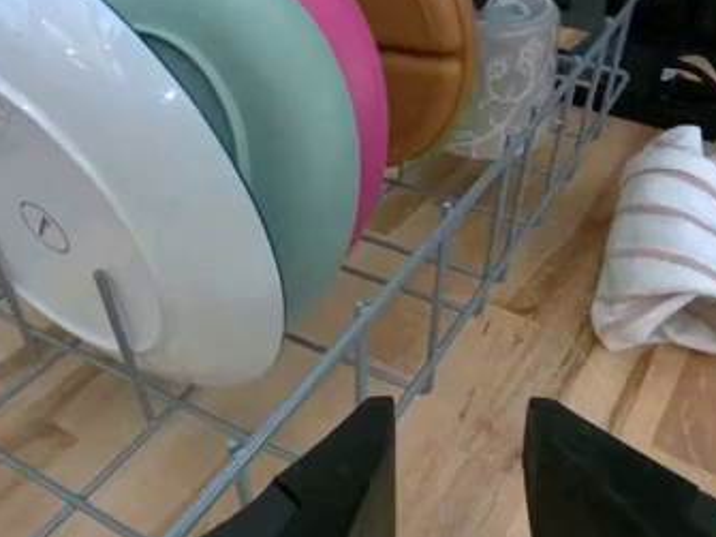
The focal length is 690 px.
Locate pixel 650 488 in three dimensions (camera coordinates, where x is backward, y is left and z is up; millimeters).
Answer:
(-73, -32, -24)

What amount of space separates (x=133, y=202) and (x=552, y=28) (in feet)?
1.160

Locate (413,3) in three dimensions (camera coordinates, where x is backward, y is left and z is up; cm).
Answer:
(-33.9, -2.7, 12.7)

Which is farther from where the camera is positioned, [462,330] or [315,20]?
[462,330]

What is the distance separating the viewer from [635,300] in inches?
15.74

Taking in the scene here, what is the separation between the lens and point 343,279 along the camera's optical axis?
1.574 feet

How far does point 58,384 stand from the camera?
40.8 centimetres

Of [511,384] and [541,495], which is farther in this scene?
[511,384]

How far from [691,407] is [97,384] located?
1.134ft

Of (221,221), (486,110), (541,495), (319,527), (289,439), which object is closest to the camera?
(319,527)

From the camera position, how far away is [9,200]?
28.2 cm

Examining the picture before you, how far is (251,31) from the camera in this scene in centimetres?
27.6

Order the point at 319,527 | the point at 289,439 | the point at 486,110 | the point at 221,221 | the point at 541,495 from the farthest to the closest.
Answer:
the point at 486,110 > the point at 289,439 > the point at 221,221 > the point at 541,495 > the point at 319,527

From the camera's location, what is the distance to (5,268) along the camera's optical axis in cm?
32.4

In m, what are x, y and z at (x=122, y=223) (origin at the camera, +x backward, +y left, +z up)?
(-0.245, 0.082, 0.015)

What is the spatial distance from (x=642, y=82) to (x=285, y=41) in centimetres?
44.9

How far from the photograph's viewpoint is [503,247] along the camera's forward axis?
49.9 centimetres

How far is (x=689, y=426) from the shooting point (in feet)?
1.230

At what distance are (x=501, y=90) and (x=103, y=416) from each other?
0.338 metres

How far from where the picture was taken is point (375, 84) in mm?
313

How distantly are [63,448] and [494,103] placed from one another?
1.178 ft

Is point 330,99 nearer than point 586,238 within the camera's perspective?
Yes

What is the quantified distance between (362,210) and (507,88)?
22.5 centimetres
